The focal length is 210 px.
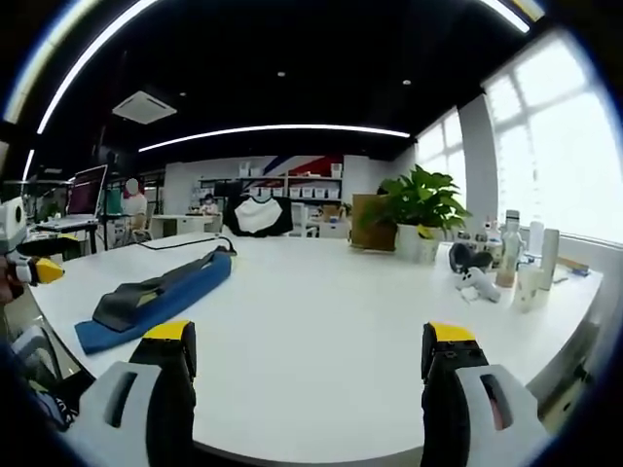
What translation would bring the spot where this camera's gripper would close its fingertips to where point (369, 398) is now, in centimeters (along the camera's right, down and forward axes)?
(4.2, 9.2, 0.5)

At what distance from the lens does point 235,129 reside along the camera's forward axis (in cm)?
368.9

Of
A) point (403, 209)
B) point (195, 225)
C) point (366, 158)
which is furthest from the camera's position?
point (366, 158)

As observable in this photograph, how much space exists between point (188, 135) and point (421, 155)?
5.049 meters

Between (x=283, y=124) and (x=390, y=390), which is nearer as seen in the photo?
(x=390, y=390)

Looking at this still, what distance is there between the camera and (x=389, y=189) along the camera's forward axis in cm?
75.9

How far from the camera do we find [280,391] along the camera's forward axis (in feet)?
0.469

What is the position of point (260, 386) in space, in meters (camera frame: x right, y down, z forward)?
(-0.045, 0.142, 0.146)

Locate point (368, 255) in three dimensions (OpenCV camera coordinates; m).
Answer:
(0.231, 0.089, 0.776)

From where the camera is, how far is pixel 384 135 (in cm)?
422.6

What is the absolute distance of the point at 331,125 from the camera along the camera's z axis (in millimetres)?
3568

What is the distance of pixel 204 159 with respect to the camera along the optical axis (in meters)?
5.448

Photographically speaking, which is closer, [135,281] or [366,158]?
[135,281]

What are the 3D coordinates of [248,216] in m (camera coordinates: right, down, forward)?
(-0.396, -0.105, 1.301)

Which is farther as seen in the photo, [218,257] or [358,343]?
[218,257]

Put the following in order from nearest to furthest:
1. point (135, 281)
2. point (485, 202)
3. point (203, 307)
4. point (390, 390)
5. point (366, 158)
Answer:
point (390, 390), point (203, 307), point (135, 281), point (485, 202), point (366, 158)

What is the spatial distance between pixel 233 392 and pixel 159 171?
7.720 m

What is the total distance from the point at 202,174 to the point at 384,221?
20.477 ft

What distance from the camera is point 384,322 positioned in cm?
27.4

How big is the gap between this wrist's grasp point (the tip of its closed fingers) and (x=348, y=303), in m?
0.238

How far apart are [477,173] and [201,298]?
9.517 feet

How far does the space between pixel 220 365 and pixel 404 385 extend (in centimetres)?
18.6

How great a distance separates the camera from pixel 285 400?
0.132 meters

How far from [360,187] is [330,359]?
5.328 meters

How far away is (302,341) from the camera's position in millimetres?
231

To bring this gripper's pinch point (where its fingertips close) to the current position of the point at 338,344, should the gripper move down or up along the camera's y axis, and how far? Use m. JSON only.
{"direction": "down", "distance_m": 0.083}

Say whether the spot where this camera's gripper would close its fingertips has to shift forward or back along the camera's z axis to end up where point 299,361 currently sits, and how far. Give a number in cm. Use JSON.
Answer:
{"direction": "forward", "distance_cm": 6.3}
